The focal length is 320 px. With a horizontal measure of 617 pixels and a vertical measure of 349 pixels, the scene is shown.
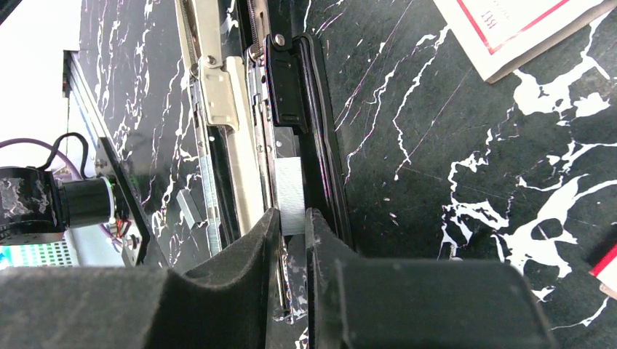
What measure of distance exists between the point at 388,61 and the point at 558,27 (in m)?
0.06

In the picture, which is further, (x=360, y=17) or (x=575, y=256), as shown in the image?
(x=360, y=17)

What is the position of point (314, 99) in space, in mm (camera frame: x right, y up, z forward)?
(3, 40, 161)

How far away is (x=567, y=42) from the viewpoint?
97 millimetres

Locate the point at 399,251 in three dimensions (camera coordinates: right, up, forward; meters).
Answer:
(0.042, -0.034, 0.145)

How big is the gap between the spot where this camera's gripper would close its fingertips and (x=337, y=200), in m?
0.03

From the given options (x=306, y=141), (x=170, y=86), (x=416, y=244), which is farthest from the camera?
(x=170, y=86)

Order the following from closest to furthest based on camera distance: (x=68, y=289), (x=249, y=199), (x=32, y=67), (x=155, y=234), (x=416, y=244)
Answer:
(x=68, y=289)
(x=416, y=244)
(x=249, y=199)
(x=155, y=234)
(x=32, y=67)

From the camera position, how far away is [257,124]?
6.24 inches

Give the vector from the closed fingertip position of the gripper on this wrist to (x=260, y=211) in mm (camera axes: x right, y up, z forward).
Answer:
(-22, -4, 49)

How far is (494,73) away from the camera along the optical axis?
0.336 feet

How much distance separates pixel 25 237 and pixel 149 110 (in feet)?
0.64

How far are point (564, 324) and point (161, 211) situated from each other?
33.8 cm

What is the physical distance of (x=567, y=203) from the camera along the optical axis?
0.332 feet

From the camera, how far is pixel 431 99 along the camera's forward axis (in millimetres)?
128

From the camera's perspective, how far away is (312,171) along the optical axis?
162 mm

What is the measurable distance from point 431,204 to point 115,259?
0.51 m

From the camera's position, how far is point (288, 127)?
155 millimetres

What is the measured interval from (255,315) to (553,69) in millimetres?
116

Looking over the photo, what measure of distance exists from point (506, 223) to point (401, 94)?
6.6cm

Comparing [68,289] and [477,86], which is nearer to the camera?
[68,289]

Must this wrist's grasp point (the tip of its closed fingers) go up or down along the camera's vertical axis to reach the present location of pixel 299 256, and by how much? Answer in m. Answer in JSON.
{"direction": "down", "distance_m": 0.021}

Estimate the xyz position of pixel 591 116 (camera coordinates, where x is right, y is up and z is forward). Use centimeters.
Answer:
(8.6, 1.9, 9.5)

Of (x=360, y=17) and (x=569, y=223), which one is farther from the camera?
(x=360, y=17)

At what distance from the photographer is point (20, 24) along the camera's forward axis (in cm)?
49.7

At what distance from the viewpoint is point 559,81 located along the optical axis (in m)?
0.10

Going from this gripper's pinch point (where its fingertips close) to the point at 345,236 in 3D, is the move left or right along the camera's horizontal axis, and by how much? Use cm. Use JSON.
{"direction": "right", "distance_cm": 2.6}
